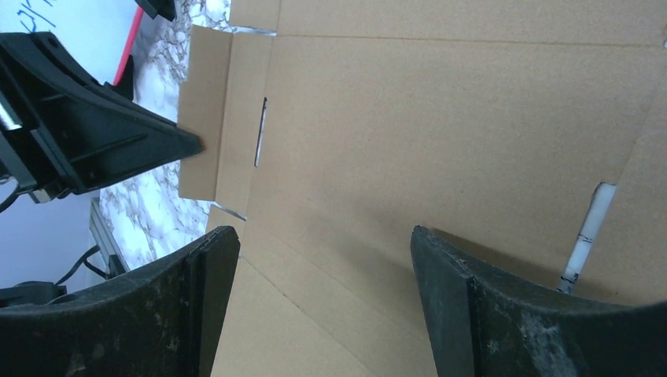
Compared with point [620, 114], is point [149, 181] closer to the camera? (yes/no) Answer: no
quick q: point [526, 111] farther from cam than point [162, 151]? (yes/no) Answer: no
Determine whether point [243, 240] is positioned at a distance of less than 10 centimetres from the camera. (yes/no) Answer: no
Out of point [416, 108] and point [138, 187], which is closer in? Answer: point [416, 108]
